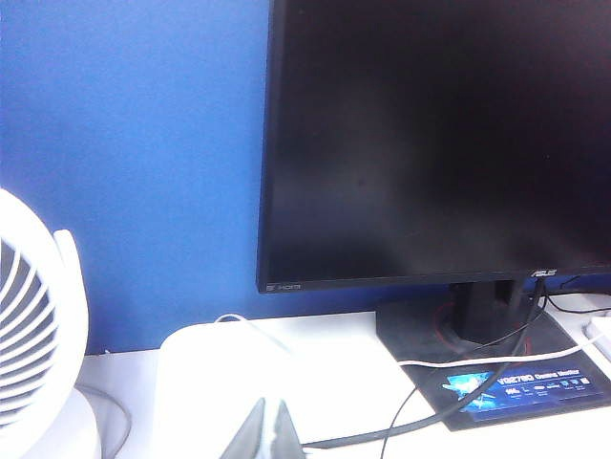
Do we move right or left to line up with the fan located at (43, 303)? left
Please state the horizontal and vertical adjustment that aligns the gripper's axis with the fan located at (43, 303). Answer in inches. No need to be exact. 7 in to the left, 4 in down
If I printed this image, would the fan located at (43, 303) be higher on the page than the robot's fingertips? yes
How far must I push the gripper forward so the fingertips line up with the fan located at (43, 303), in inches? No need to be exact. 6 in
